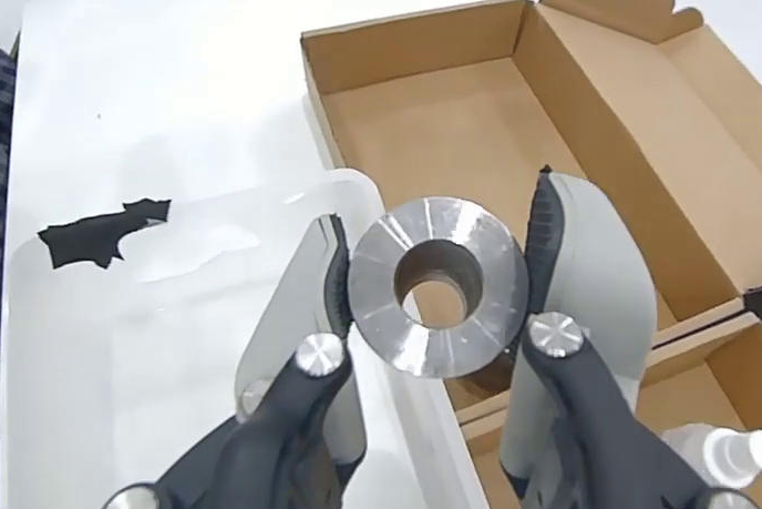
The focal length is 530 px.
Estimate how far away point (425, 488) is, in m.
0.318
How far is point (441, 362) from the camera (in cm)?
11.3
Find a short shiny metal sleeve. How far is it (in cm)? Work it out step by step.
Pixel: (436, 237)
Edge pixels: (438, 196), (438, 377)
Size in pixels = 377 − 196 = 181 px
True size ≈ 4.0 cm
Distance from the camera = focal length × true size / size in pixels = 530 × 4.0 / 181 = 11.7 cm
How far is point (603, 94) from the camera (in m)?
0.420
